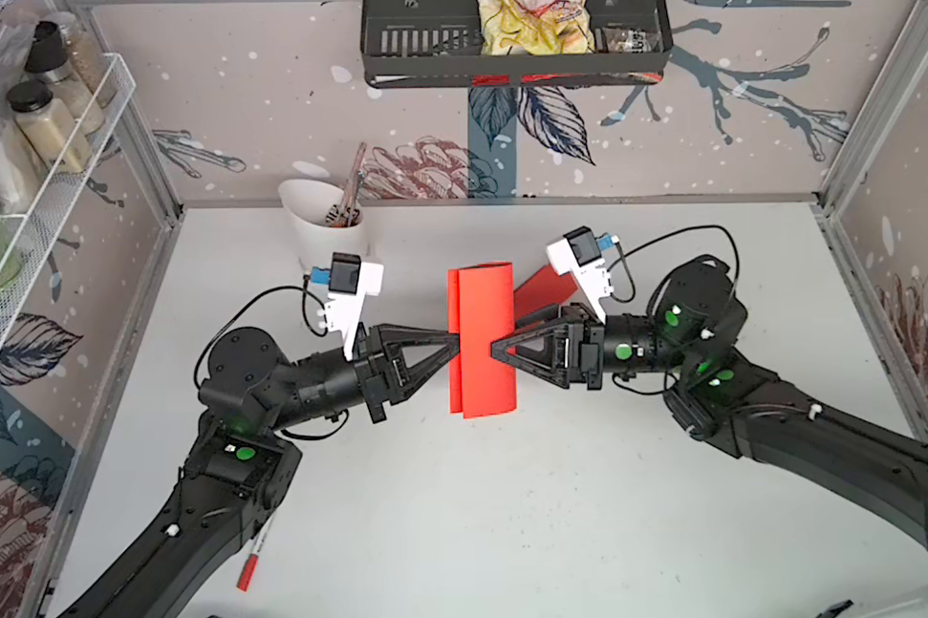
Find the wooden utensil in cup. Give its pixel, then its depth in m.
(340, 215), 1.111 m
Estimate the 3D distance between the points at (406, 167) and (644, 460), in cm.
63.4
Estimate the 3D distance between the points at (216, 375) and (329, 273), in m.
0.13
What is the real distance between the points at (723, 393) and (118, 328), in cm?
94.1
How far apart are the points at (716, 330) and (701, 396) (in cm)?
7.6
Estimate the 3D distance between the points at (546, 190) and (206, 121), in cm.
60.0
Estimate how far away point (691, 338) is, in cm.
62.4
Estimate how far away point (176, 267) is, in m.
1.17
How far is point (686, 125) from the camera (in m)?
1.20
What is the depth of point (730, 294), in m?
0.61
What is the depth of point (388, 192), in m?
1.27
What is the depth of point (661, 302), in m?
0.64
